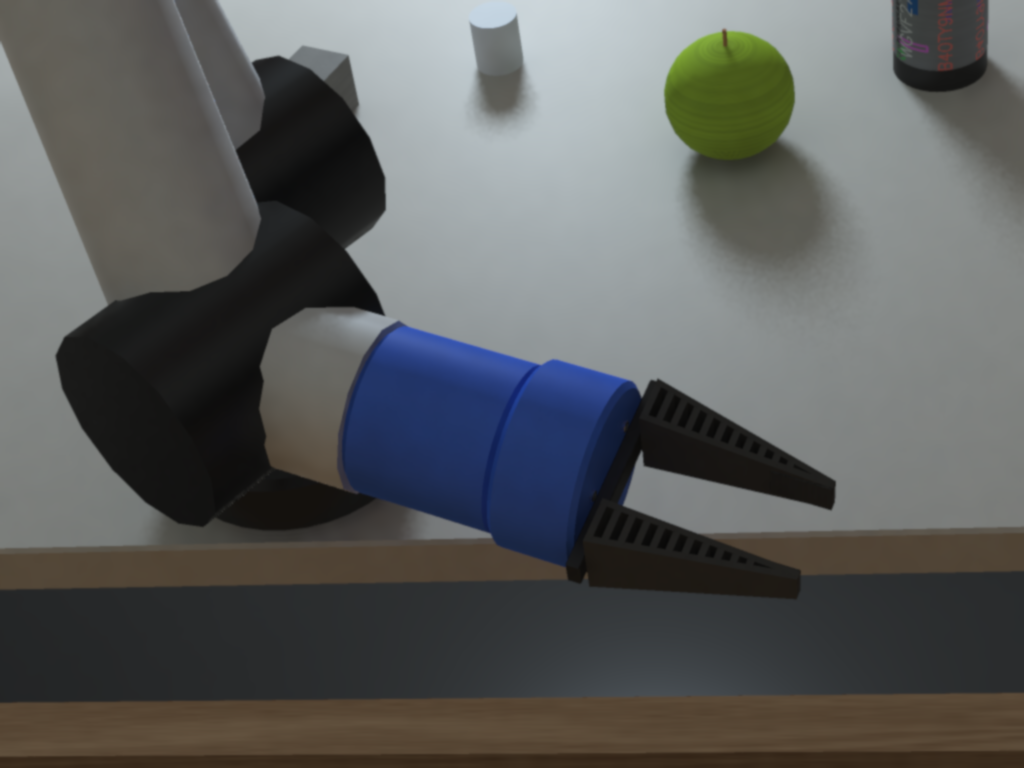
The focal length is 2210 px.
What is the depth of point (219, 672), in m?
1.939
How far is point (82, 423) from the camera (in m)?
0.933
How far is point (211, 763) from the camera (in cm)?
63.7
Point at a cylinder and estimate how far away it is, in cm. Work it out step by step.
Location: (496, 38)
Endpoints: (473, 42), (519, 35)
Apparent size = √((519 - 473)² + (42 - 35)²) = 47 px
Real size ≈ 2.8 cm
Distance = focal length · real size / apparent size = 2210 · 2.8 / 47 = 131.7 cm
